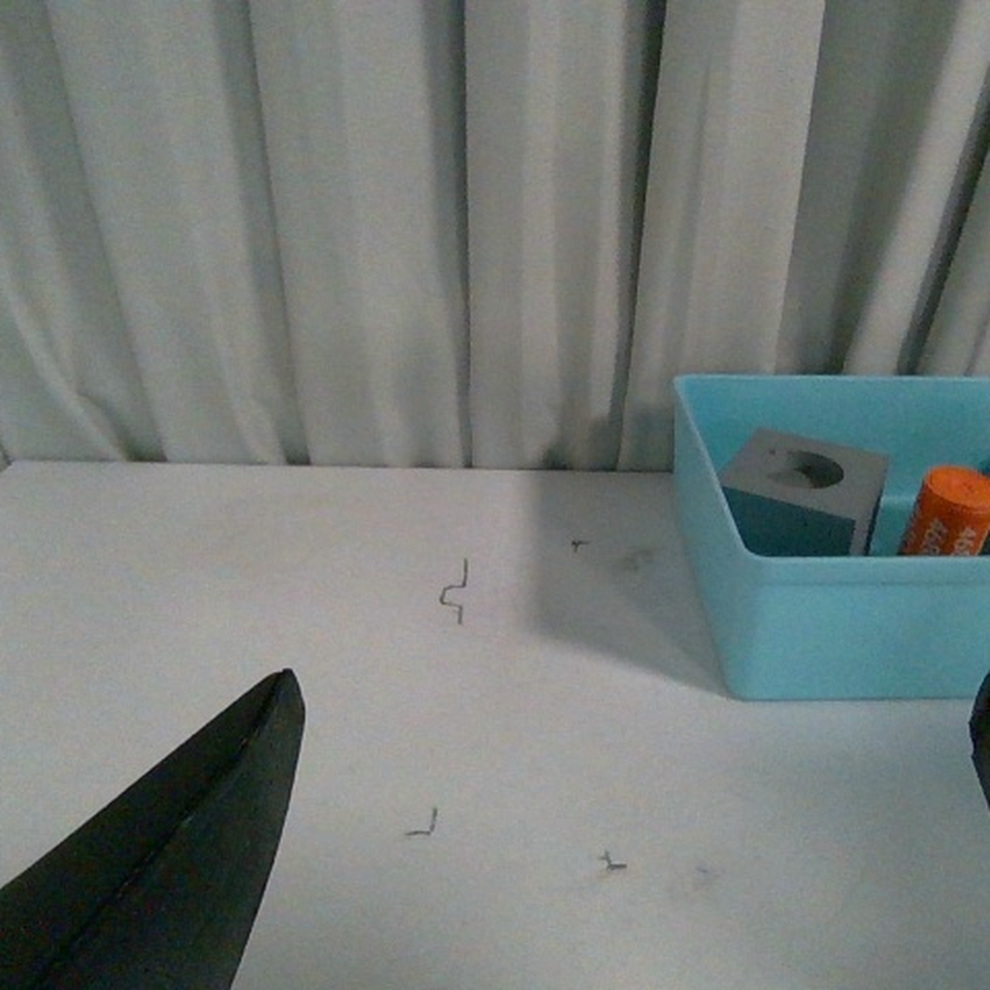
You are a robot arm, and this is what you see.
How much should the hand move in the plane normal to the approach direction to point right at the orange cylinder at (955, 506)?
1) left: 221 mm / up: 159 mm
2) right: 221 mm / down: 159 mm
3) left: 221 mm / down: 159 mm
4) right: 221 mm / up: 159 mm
2)
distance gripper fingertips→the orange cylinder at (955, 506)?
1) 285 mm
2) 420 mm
2)
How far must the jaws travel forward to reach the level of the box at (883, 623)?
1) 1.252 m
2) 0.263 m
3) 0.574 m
2)
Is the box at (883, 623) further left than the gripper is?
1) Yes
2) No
2)
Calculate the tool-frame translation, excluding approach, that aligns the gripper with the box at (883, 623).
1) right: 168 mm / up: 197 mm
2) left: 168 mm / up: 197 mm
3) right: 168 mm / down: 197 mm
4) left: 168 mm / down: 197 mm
3)
